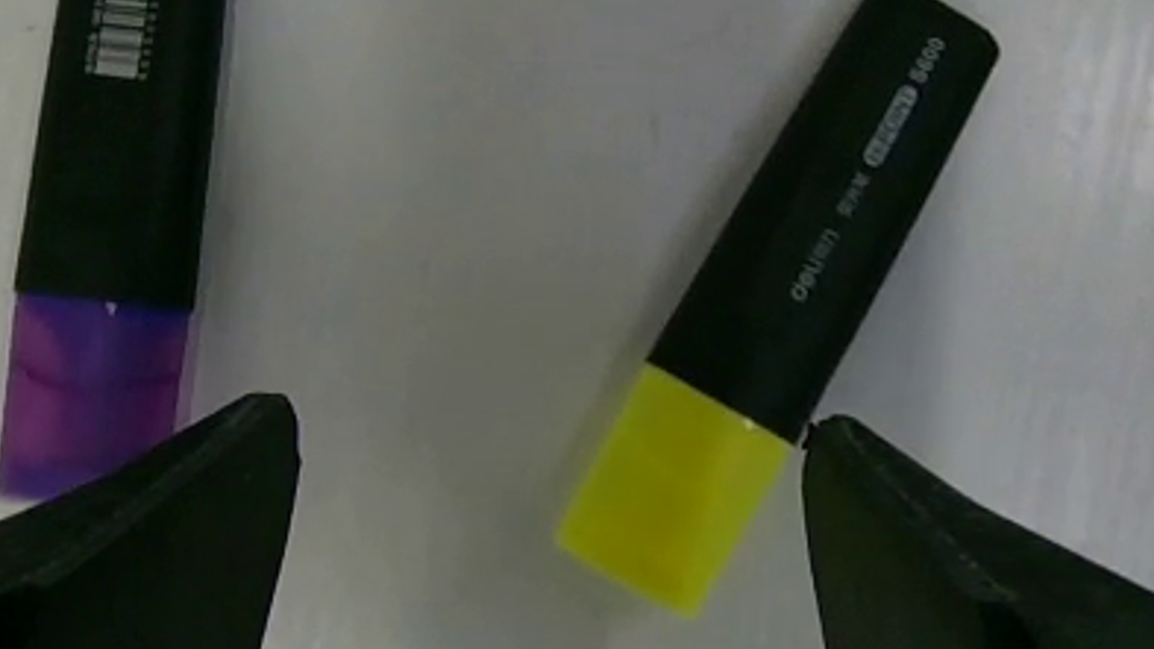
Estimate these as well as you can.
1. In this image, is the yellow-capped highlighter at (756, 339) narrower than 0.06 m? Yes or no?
yes
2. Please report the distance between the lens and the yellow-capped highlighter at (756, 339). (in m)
0.177 m
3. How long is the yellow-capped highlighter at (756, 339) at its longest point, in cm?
10.4 cm
